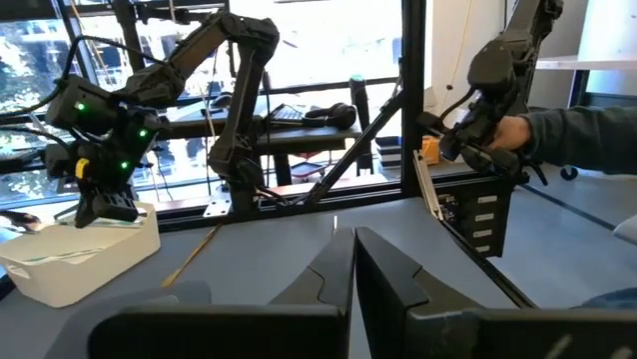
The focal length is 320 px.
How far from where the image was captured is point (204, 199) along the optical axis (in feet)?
2.45

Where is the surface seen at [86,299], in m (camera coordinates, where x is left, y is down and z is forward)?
(0.338, 0.175, 0.467)

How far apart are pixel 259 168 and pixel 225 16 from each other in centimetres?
28.2

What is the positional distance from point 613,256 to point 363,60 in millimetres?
2421

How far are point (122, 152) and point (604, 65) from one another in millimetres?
2370

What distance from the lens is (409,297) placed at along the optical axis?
61 millimetres

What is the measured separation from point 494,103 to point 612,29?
252.2cm

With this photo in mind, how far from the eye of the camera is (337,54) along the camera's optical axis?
3096mm

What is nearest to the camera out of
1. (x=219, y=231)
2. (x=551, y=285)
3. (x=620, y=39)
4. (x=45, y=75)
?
(x=219, y=231)

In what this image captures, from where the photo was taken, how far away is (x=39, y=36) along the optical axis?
2.55 metres

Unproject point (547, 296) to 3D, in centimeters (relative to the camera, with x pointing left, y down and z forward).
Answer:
(-109.3, 55.7, 150.9)

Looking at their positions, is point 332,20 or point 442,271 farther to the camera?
point 332,20

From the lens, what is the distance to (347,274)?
7.0 centimetres

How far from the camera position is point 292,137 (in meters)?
1.08

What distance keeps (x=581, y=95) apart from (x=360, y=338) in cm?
299.4

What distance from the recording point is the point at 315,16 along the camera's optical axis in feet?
9.80

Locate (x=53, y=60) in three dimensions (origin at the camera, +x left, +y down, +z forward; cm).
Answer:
(214.3, -96.0, 261.7)

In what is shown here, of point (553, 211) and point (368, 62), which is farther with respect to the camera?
point (368, 62)

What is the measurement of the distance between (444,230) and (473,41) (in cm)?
299.9

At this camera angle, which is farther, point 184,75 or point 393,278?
point 184,75

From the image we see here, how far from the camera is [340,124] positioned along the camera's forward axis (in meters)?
1.13

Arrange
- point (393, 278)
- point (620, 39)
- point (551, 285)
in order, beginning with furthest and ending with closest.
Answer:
point (620, 39) → point (551, 285) → point (393, 278)

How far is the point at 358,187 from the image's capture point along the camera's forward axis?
74.0 centimetres
